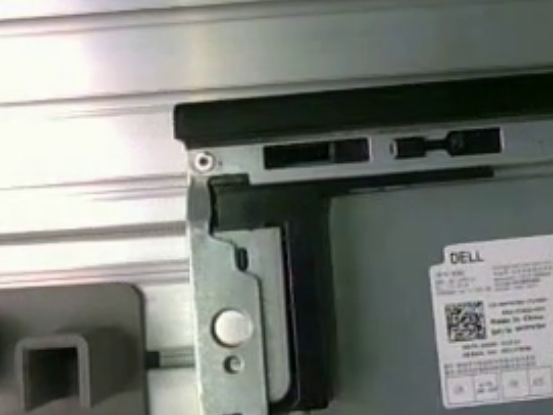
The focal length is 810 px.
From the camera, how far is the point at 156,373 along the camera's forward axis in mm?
381

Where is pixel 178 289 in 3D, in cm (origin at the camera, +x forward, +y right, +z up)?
(38.2, -4.4, -3.8)

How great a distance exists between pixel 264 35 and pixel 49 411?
0.648ft

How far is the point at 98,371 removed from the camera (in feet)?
1.146

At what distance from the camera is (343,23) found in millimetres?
377

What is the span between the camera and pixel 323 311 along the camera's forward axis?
0.689 feet

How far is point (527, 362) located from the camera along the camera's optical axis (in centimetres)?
20.6

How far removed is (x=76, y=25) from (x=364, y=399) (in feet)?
0.840

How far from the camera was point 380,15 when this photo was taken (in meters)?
0.375

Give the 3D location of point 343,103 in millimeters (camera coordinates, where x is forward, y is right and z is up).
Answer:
(204, 17, 26)

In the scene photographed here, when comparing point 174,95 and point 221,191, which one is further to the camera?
point 174,95

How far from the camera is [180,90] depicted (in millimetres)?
386

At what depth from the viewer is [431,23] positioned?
0.372 metres

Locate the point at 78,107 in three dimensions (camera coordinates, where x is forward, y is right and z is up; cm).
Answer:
(39.2, -9.1, 4.7)

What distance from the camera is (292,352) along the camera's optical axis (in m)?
0.203

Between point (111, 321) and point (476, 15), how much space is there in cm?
22.0

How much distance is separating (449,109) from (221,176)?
0.198 feet

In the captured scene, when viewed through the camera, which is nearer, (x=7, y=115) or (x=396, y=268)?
(x=396, y=268)

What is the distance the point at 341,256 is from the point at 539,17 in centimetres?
21.2

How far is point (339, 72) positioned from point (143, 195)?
10.7cm

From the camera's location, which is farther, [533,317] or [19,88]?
[19,88]
